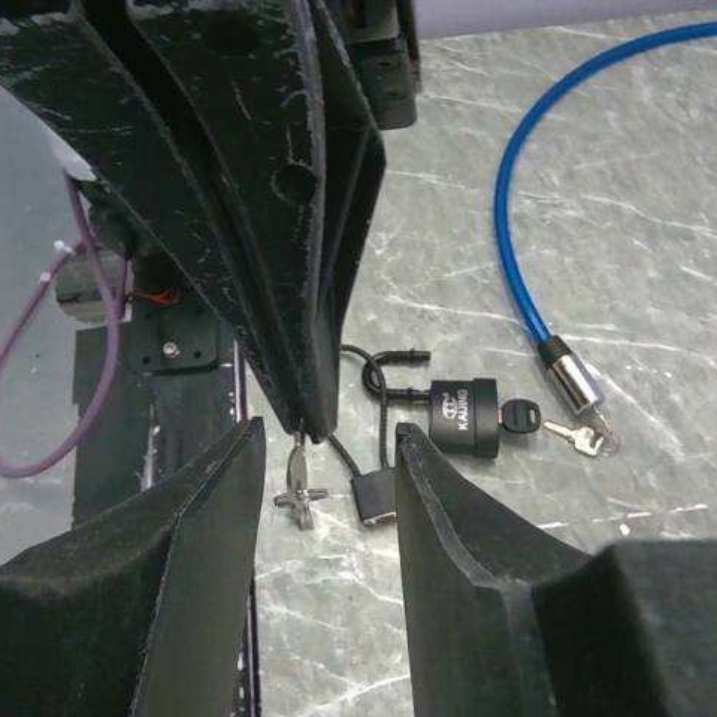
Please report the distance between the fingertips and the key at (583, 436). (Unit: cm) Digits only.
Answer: 36.8
